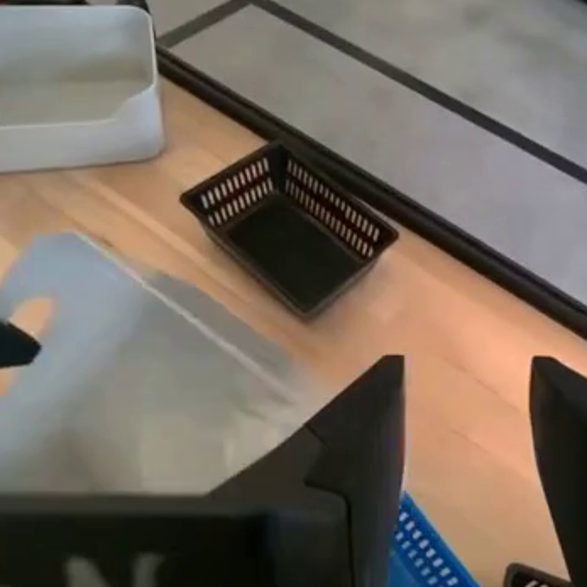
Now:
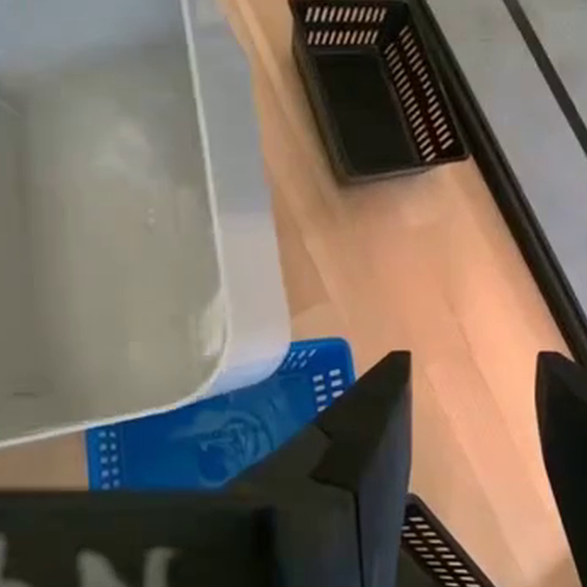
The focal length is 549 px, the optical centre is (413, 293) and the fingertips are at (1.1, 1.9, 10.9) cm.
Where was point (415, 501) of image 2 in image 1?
[524, 569]
